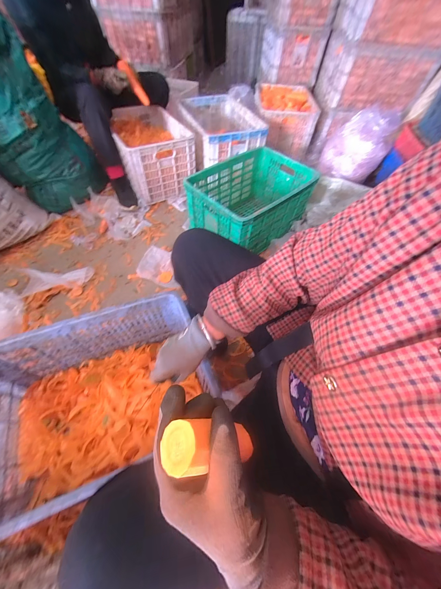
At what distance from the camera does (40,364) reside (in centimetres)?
59.1

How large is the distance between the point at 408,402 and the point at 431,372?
0.030 m

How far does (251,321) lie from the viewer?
0.364 m

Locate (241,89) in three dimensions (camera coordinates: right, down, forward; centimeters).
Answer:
(16.6, -161.1, 172.1)

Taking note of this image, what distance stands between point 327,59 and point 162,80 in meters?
1.037

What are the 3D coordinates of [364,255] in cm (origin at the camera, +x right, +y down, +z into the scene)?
(14.1, -3.8, 21.4)

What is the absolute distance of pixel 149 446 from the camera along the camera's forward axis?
53.9 cm

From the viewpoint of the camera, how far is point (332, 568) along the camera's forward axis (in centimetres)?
18.1

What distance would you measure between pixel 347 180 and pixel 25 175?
4.745 ft

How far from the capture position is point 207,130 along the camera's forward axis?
1449mm

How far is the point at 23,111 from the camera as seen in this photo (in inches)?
32.19

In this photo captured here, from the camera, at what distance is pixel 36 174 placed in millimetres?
958

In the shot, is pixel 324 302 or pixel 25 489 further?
pixel 25 489

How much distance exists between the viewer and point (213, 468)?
18.1cm

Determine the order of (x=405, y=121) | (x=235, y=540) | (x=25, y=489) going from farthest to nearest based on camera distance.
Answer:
(x=405, y=121) → (x=25, y=489) → (x=235, y=540)

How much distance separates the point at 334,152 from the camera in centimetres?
106.7

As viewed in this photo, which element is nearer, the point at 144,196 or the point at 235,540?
the point at 235,540

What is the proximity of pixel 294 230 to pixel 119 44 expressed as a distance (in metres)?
2.108

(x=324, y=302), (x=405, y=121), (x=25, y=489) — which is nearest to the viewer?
(x=324, y=302)

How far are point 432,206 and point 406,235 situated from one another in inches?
1.02

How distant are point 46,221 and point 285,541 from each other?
4.509 ft

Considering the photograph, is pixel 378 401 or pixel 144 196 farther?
pixel 144 196

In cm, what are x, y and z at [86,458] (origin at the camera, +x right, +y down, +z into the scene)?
(-32.7, 40.0, 53.5)
